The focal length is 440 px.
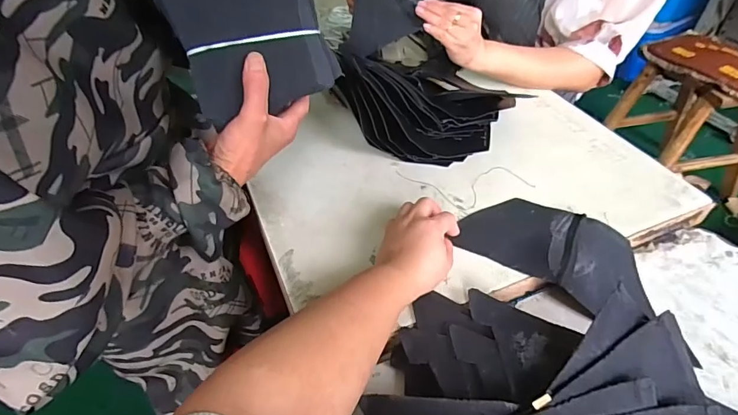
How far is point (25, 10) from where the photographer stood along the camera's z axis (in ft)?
0.82

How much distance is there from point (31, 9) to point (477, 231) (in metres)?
0.47

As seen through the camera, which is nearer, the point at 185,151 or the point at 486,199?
the point at 185,151

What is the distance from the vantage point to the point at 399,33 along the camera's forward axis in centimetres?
67.3

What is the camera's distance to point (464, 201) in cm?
58.1

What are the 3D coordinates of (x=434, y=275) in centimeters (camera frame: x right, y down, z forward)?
(6.6, 6.8, 45.3)

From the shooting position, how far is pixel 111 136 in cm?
33.5

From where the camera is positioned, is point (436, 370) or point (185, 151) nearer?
point (185, 151)

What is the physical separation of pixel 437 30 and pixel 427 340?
0.47 meters

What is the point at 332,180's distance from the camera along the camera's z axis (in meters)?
0.62

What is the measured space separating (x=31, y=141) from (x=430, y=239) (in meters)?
0.34

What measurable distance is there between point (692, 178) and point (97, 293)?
2.15m

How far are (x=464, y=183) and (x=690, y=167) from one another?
1501 mm

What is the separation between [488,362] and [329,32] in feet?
2.51

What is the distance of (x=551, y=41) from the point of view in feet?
2.73

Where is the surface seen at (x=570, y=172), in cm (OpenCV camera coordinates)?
(27.8, -4.9, 62.5)

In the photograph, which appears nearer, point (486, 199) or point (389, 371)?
point (389, 371)

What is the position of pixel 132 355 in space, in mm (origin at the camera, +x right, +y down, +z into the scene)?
(-317, 197, 578)

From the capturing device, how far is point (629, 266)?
52.5 centimetres

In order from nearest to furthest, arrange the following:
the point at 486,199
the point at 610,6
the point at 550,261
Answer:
the point at 550,261, the point at 486,199, the point at 610,6

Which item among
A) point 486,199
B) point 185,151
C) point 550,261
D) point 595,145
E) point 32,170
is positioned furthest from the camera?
point 595,145

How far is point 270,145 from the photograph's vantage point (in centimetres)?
39.9

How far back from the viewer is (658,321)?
0.38 m
